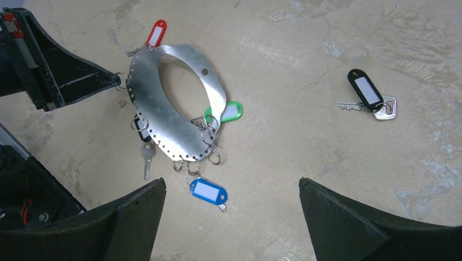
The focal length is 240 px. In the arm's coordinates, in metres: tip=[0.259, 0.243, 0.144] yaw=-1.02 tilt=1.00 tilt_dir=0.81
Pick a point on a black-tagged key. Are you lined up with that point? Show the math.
Black-tagged key: at (369, 95)
Going straight down, the gripper lands at: (275, 171)
Gap right in the picture ≈ 0.099 m
Gap up in the picture ≈ 0.074 m
Picture right, in the arm's axes = (cos(yaw), sin(yaw)) = (cos(-1.02), sin(-1.02)) = (0.523, -0.852)
Picture up, in the arm's axes = (-sin(yaw), cos(yaw)) = (0.852, 0.523)
Move = gap right × picture right + gap up × picture up = 0.099 × (0.523, -0.852) + 0.074 × (0.852, 0.523) = (0.115, -0.046) m
New position = tip + move = (0.259, 0.243) + (0.115, -0.046) = (0.374, 0.197) m
Length of the move = √(0.115² + (-0.046)²) = 0.124 m
Lined up (within 0.02 m)? 0.124 ≥ 0.02, so no
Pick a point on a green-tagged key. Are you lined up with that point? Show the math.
Green-tagged key: at (233, 112)
Going straight down, the gripper lands at: (275, 171)
Gap right in the picture ≈ -0.050 m
Gap up in the picture ≈ 0.070 m
Picture right, in the arm's axes = (cos(yaw), sin(yaw)) = (cos(-1.02), sin(-1.02)) = (0.523, -0.852)
Picture up, in the arm's axes = (-sin(yaw), cos(yaw)) = (0.852, 0.523)
Move = gap right × picture right + gap up × picture up = -0.050 × (0.523, -0.852) + 0.070 × (0.852, 0.523) = (0.033, 0.079) m
New position = tip + move = (0.259, 0.243) + (0.033, 0.079) = (0.292, 0.322) m
Length of the move = √(0.033² + 0.079²) = 0.086 m
Lined up (within 0.02 m)? 0.086 ≥ 0.02, so no
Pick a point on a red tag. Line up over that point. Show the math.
Red tag: at (159, 28)
Going straight down, the gripper lands at: (275, 171)
Gap right in the picture ≈ -0.166 m
Gap up in the picture ≈ 0.206 m
Picture right, in the arm's axes = (cos(yaw), sin(yaw)) = (cos(-1.02), sin(-1.02)) = (0.523, -0.852)
Picture up, in the arm's axes = (-sin(yaw), cos(yaw)) = (0.852, 0.523)
Move = gap right × picture right + gap up × picture up = -0.166 × (0.523, -0.852) + 0.206 × (0.852, 0.523) = (0.089, 0.249) m
New position = tip + move = (0.259, 0.243) + (0.089, 0.249) = (0.348, 0.492) m
Length of the move = √(0.089² + 0.249²) = 0.264 m
Lined up already (within 0.02 m)? 0.264 ≥ 0.02, so no
